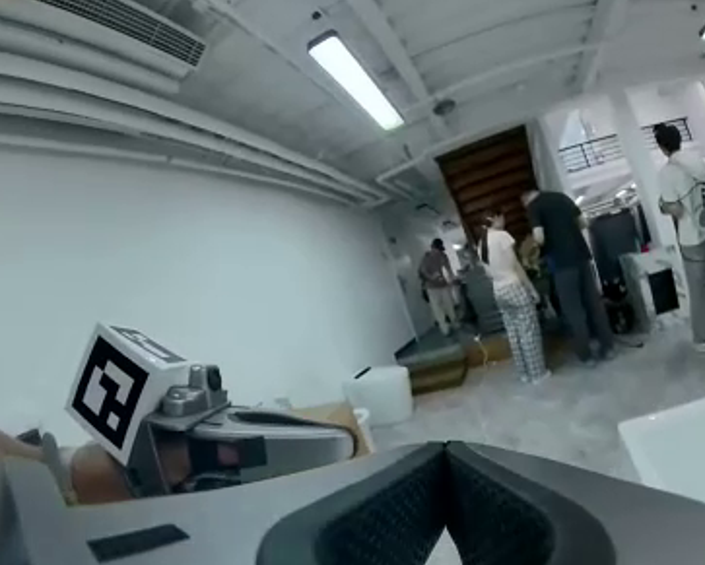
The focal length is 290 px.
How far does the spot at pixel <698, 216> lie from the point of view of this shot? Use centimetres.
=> 91 centimetres.
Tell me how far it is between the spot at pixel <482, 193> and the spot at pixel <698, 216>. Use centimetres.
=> 298 centimetres.
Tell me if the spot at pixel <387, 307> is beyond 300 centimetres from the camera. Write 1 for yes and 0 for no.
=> 1
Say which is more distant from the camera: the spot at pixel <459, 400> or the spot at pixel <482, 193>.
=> The spot at pixel <482, 193>.
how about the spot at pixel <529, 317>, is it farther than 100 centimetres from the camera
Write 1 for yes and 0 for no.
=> 1
